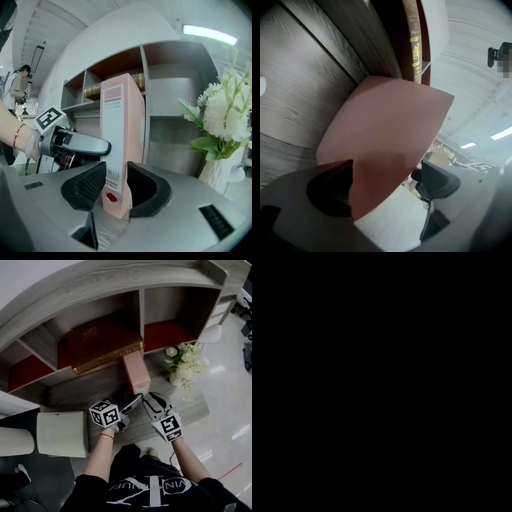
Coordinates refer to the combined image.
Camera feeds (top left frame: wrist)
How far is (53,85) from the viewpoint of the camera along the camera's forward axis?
92.9 cm

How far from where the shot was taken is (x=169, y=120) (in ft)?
0.992

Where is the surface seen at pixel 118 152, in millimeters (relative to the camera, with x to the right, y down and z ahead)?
(-11, 41, 111)

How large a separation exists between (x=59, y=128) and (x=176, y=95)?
0.417 metres

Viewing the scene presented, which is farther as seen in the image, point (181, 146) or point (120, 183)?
point (181, 146)

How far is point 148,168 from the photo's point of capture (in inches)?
3.44

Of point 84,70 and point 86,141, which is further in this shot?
point 84,70

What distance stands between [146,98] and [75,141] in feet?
0.688

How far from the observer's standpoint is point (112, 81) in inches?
4.43

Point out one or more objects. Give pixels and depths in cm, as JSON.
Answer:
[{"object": "box file", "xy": [122, 132], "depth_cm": 10.8}]

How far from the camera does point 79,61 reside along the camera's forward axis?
1.879ft

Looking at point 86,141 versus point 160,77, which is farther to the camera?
point 160,77

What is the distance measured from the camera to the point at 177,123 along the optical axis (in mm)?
295

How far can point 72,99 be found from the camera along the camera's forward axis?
51.9 cm

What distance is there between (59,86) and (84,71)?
3.010ft

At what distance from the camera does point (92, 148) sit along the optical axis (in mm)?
104

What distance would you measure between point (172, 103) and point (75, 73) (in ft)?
3.023

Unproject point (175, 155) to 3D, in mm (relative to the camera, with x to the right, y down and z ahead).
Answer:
(226, 131, 296)
